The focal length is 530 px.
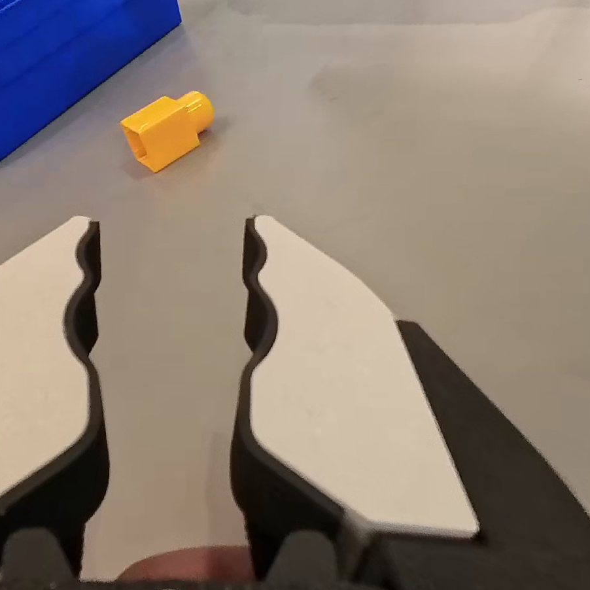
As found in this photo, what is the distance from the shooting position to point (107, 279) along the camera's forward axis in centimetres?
27.0

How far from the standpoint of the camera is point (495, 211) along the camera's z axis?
0.826 ft

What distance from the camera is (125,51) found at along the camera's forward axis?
48.5 centimetres

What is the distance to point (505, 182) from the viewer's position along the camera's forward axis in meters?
0.264

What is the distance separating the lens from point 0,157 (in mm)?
405

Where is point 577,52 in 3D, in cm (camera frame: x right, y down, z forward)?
(14.7, -13.6, 32.6)

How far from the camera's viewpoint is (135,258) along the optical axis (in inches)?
10.97

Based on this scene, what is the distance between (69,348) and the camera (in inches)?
3.17

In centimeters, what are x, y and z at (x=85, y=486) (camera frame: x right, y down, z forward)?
(-3.0, 2.6, 7.0)

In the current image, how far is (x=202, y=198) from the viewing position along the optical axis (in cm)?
30.6

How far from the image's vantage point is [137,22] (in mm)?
486

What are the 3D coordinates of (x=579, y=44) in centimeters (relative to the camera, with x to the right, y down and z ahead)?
(15.0, -14.2, 33.0)
